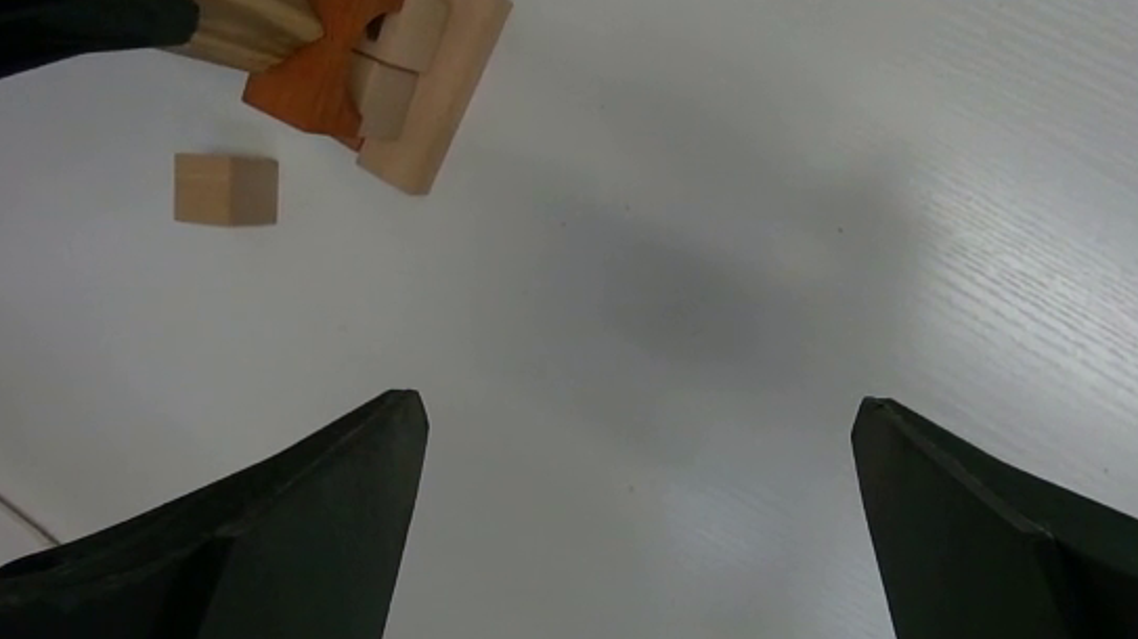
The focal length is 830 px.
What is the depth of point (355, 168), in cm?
36.2
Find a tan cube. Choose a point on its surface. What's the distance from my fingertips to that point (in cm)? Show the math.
Where the fingertips would meet: pixel (632, 417), depth: about 14.9 cm
Tan cube: pixel (225, 191), depth: about 34.6 cm
Ahead = object depth - fingertip depth = 34.6 - 14.9 = 19.7 cm
Right of the fingertips: about -17.6 cm
Down from the fingertips: about -6.6 cm
Total distance = sqrt(ahead^2 + right^2 + down^2) = sqrt(19.7^2 + (-17.6)^2 + (-6.6)^2) = 27.2 cm
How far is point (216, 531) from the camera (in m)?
0.084
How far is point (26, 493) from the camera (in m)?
0.432
